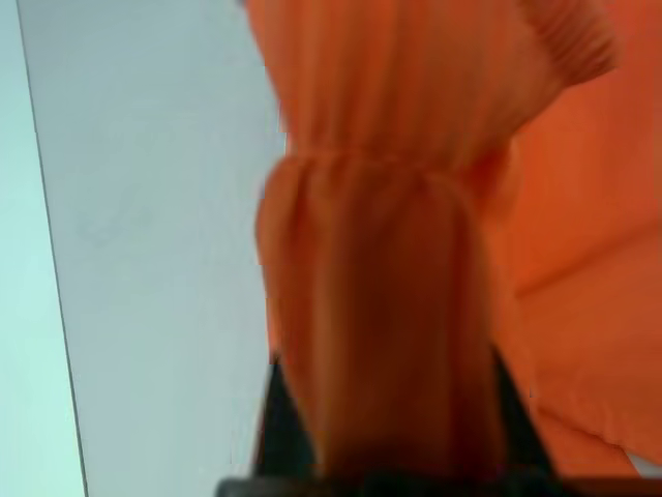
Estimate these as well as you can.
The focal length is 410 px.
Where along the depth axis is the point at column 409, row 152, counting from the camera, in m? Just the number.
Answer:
0.079
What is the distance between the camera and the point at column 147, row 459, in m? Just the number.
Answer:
0.196
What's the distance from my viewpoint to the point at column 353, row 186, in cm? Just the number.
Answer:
6.9
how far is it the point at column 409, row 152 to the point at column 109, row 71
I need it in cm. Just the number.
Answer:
32.4
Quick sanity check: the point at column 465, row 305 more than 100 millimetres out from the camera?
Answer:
No.
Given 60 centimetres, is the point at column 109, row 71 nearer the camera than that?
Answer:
Yes.
